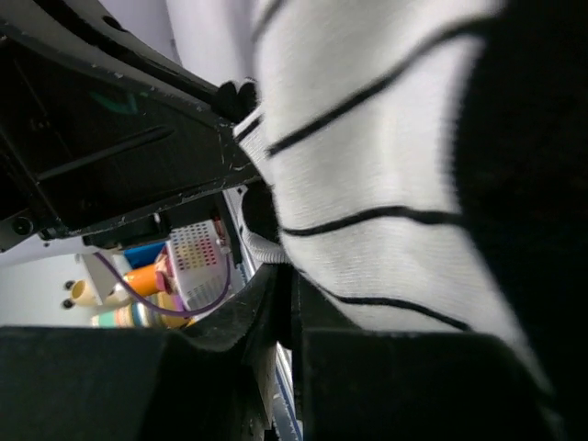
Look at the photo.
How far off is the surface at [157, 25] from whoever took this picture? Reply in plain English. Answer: The camera sees the surface at [157, 25] at a depth of 55.7 cm.
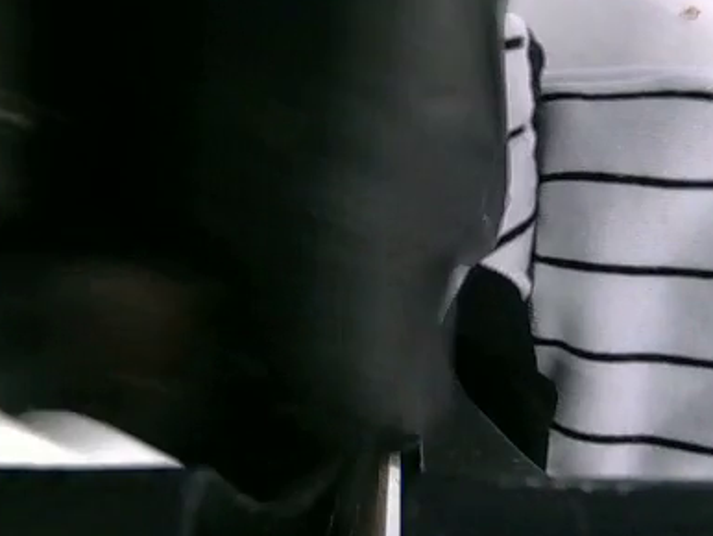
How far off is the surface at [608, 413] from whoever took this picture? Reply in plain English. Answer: The camera sees the surface at [608, 413] at a depth of 14.5 cm.
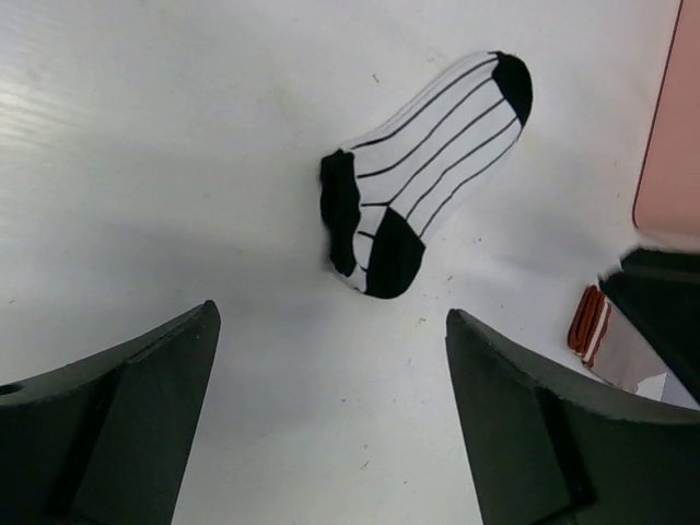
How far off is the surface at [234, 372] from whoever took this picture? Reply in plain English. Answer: The camera sees the surface at [234, 372] at a depth of 22.9 cm.
